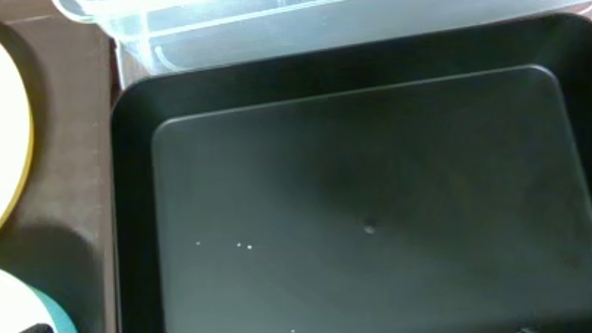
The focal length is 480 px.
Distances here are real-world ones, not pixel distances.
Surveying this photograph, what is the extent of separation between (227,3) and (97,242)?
0.523 feet

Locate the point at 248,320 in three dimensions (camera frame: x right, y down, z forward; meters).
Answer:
(-0.027, 0.087, 0.265)

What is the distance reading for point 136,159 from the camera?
0.275 metres

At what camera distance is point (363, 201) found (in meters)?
0.280

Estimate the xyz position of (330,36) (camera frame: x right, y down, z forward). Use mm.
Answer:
(19, -73, 274)

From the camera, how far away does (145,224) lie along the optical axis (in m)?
0.269

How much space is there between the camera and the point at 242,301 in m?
0.268

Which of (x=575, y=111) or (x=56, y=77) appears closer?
(x=575, y=111)

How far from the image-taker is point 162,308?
268 millimetres

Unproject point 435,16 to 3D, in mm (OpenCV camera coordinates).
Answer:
(77, -83, 275)

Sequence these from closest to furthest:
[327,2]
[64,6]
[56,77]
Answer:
1. [64,6]
2. [327,2]
3. [56,77]

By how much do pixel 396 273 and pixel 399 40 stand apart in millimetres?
128

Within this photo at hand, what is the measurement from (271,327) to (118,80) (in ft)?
0.600

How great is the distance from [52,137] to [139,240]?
0.325 ft

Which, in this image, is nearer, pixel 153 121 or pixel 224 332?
pixel 224 332

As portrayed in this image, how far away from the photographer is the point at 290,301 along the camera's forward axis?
0.874ft

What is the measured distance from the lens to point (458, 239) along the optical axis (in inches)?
10.69

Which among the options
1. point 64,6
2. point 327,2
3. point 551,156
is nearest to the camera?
point 64,6

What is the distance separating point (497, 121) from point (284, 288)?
0.159m

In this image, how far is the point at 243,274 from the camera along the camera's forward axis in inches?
10.69

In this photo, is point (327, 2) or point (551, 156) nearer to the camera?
point (327, 2)

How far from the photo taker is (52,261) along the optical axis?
278mm

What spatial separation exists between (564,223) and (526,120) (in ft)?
0.208
